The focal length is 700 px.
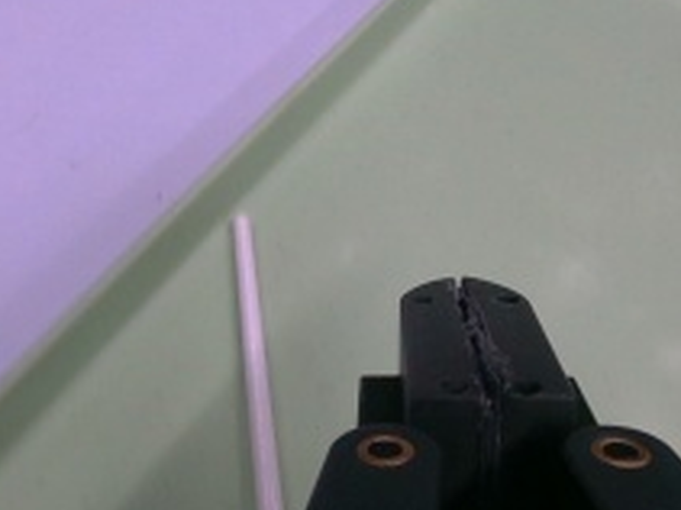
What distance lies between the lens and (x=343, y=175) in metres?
0.193

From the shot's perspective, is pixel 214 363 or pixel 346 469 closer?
pixel 346 469

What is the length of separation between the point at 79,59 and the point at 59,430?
0.109 metres

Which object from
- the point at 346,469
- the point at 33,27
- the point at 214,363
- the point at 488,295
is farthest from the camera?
the point at 33,27

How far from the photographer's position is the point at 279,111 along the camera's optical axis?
19.0 centimetres

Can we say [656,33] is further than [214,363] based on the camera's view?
Yes

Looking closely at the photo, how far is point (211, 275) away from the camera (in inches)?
6.79

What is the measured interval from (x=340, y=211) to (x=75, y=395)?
0.255 ft

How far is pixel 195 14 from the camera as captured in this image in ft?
0.731

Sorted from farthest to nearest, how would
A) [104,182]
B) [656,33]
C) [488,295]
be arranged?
1. [656,33]
2. [104,182]
3. [488,295]

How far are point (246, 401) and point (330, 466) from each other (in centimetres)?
9.2

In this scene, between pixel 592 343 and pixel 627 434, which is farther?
pixel 592 343

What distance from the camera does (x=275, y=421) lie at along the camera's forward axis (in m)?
0.156

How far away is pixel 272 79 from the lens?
211 mm

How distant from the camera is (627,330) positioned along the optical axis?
177mm

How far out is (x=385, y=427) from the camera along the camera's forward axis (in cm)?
7.4

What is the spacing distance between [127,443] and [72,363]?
0.021 m

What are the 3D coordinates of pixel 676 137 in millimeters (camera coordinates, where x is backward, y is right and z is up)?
(-216, 106, 37)

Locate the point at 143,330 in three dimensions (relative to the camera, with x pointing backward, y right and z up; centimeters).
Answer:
(-16.3, -4.5, -1.8)

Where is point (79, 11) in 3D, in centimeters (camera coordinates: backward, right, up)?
(-21.7, -7.6, 7.1)

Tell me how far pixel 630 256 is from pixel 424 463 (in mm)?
143

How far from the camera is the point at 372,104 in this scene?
0.682 ft
